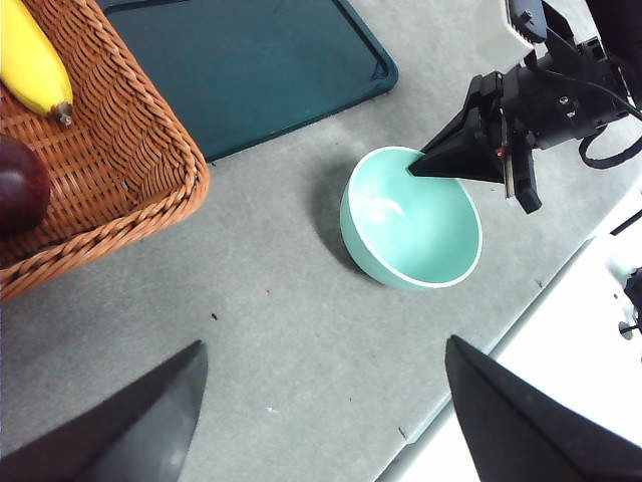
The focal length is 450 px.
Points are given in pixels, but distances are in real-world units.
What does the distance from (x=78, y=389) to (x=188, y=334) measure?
0.221ft

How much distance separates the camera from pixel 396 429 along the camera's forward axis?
333 mm

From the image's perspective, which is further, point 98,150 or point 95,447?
point 98,150

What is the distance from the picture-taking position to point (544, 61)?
30.9 cm

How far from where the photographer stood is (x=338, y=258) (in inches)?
14.66

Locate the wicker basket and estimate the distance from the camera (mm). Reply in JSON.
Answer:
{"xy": [134, 152], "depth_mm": 302}

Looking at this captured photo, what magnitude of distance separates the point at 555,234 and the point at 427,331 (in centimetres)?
21.9

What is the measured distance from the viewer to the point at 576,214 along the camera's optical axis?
1.733 feet

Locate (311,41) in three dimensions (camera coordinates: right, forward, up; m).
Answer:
(-0.017, 0.457, 0.200)

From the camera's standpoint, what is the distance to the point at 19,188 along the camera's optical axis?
0.24m

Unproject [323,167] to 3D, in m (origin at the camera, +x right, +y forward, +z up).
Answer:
(-0.005, 0.404, 0.066)

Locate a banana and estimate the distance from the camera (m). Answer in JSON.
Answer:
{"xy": [29, 54], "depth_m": 0.279}

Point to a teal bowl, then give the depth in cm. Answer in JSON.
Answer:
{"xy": [411, 220], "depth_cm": 40.9}

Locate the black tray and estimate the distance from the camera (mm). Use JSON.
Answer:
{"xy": [232, 60], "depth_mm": 404}

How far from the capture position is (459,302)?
40.6 centimetres

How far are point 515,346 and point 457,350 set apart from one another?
335 mm

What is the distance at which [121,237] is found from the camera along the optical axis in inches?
9.72

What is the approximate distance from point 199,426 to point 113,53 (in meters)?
0.24

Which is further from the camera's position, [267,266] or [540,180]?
[540,180]

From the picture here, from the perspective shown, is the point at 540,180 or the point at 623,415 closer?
the point at 623,415

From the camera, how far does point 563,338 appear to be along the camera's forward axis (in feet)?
1.43

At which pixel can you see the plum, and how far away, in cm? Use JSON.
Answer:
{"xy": [17, 187], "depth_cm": 23.6}
